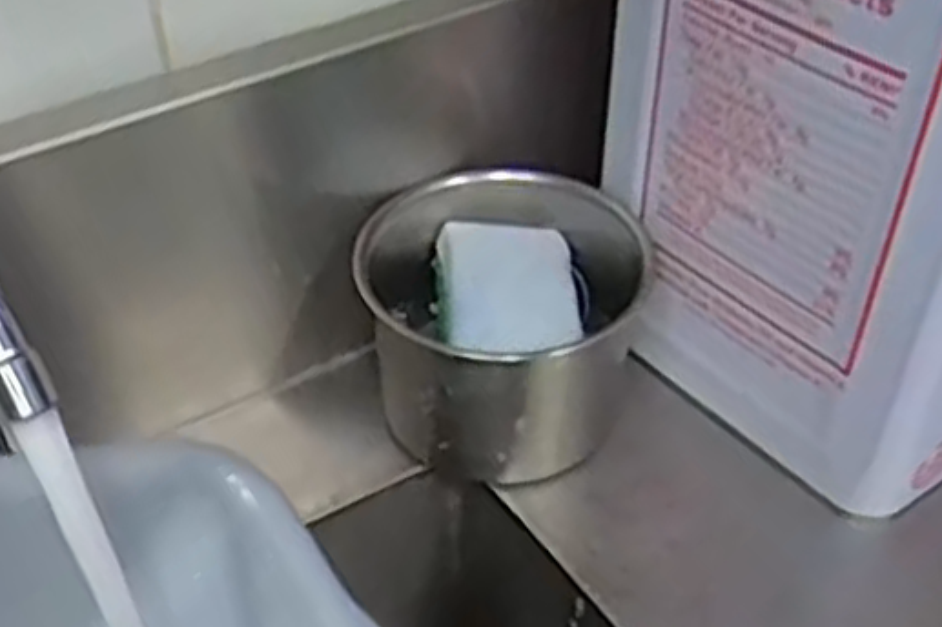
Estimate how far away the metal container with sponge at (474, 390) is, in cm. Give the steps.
Edges: (503, 168), (503, 486)
Physical size ≈ 17.5 cm
Apparent size = 486 − 168 = 318 px
Focal length ≈ 1160 px
Distance from the camera = focal length × physical size ÷ apparent size = 1160 × 17.5 ÷ 318 = 63.8 cm
